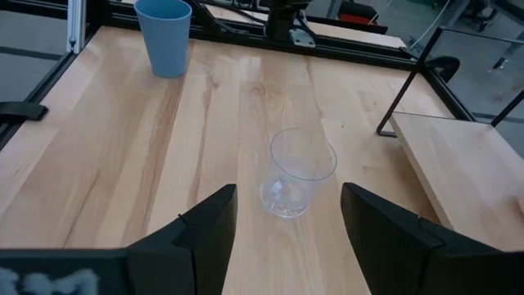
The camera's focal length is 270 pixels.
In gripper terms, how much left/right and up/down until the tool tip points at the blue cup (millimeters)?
143 to the left, 84 up
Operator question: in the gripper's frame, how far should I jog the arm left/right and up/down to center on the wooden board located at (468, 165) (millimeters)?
281 to the right, 97 down
